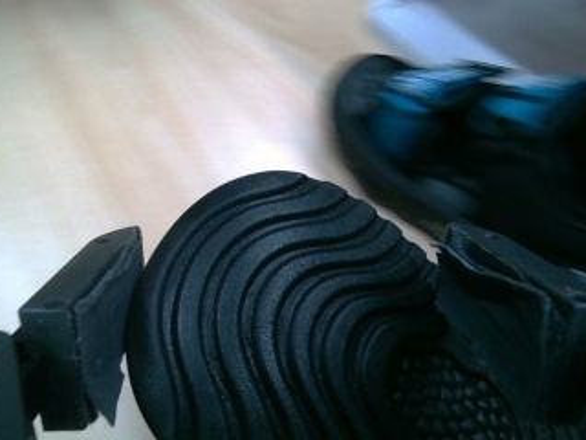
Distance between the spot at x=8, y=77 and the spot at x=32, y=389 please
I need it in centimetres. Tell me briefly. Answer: About 24.1 cm apart.
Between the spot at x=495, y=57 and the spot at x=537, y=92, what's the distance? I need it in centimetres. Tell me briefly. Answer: 16.7 cm or so.
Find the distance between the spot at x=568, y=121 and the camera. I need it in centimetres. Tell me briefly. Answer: Estimated at 14.8 cm.
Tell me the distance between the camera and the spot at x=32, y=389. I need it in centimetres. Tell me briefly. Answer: About 5.7 cm.
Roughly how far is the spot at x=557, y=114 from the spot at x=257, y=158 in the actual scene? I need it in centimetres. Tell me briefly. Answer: They're about 13.4 cm apart.
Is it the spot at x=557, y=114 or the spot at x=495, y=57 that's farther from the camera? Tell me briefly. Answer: The spot at x=495, y=57 lies farther out.
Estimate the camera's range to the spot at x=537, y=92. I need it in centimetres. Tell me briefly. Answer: Its depth is about 15.1 cm.
